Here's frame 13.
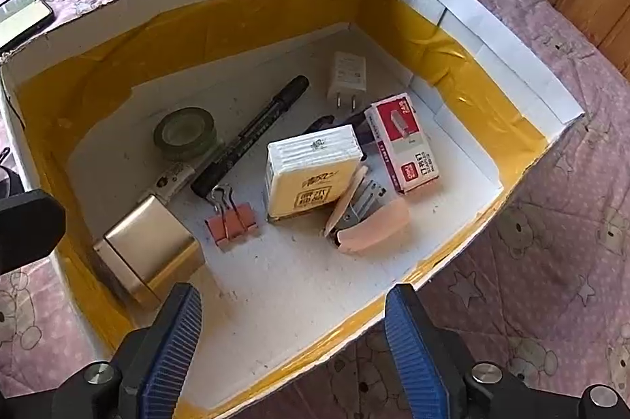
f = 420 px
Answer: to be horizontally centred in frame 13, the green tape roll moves right.
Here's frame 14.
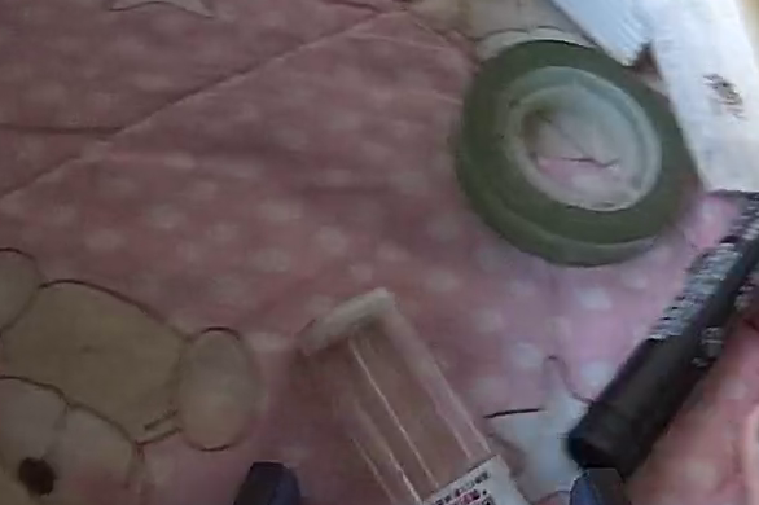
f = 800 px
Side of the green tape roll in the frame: right.
